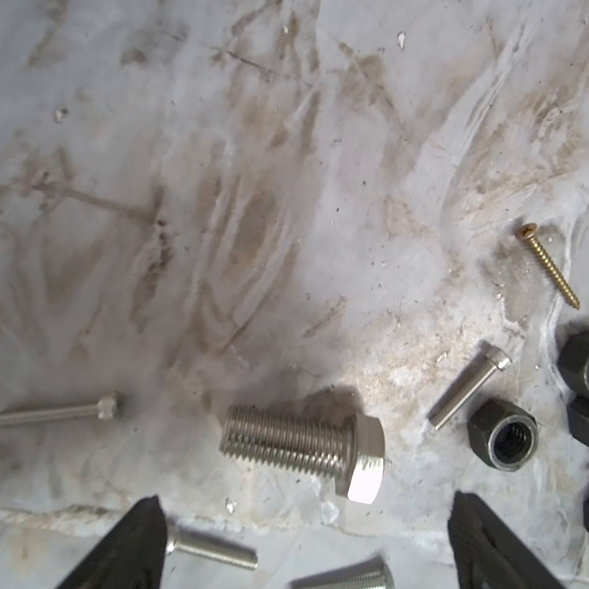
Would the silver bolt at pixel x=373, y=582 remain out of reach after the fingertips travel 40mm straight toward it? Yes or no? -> Yes.
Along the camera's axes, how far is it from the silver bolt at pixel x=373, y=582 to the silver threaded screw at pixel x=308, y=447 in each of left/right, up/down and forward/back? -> Left 24mm, up 57mm, back 26mm.
